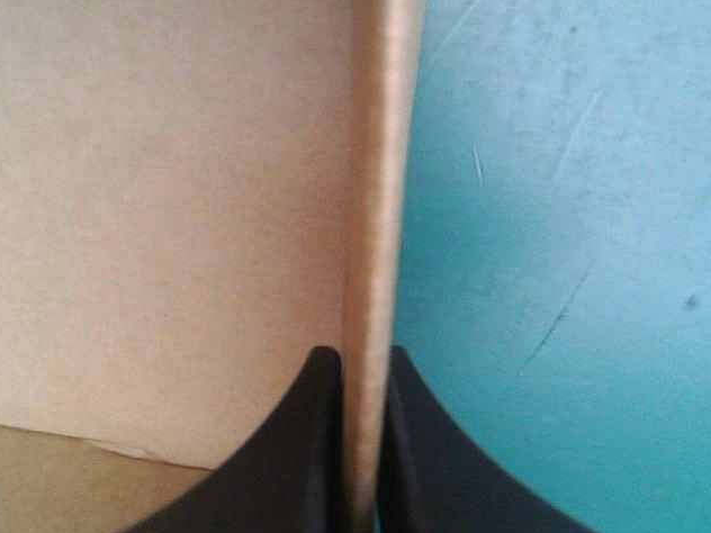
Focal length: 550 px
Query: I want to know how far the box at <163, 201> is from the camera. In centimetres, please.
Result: Approximately 17 centimeters.
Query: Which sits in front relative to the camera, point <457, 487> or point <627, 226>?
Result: Point <457, 487>.
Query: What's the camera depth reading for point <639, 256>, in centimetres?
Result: Approximately 16 centimeters.
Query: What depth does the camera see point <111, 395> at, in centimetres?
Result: Approximately 20 centimeters.
